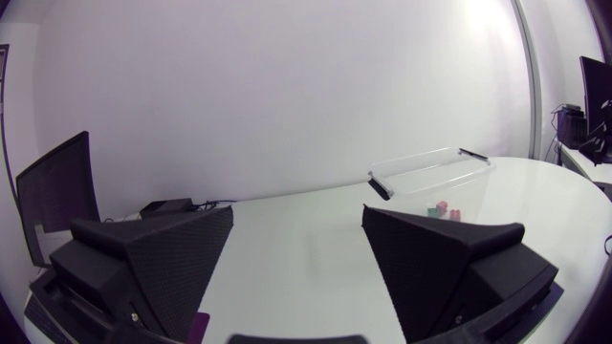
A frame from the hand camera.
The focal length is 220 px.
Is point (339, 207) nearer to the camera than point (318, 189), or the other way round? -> Point (339, 207).
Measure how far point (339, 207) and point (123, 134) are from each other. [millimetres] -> 1018 mm.
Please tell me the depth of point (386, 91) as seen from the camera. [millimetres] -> 756 mm.
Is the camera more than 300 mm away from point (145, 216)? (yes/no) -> Yes.
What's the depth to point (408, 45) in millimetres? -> 704 mm.
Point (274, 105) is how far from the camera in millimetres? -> 774 mm.
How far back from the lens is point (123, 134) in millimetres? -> 798 mm.
